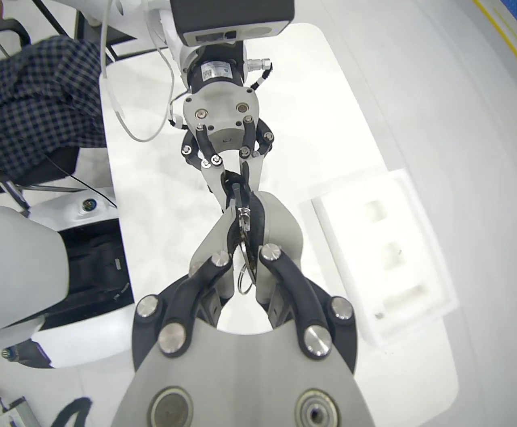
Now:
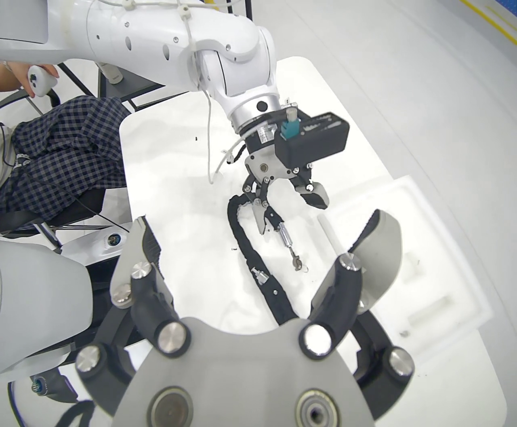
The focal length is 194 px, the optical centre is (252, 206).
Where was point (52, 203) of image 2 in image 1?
[19, 160]
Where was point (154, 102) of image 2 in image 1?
[136, 53]
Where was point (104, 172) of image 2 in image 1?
[79, 128]
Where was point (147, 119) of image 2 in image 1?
[129, 71]
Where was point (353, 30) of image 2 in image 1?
[362, 6]
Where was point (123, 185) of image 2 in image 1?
[100, 145]
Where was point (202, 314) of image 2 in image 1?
hidden
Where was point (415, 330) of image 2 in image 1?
[388, 313]
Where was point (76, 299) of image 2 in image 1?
[51, 268]
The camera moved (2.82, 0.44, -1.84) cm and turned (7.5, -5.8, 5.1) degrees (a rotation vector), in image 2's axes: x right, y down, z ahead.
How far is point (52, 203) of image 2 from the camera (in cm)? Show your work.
Match in image 1: (19, 160)
Lens distortion: too large to triangulate
Depth ≈ 57.9 cm
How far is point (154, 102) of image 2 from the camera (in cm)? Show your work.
Match in image 1: (136, 53)
Lens distortion: too large to triangulate
Depth ≈ 122.8 cm
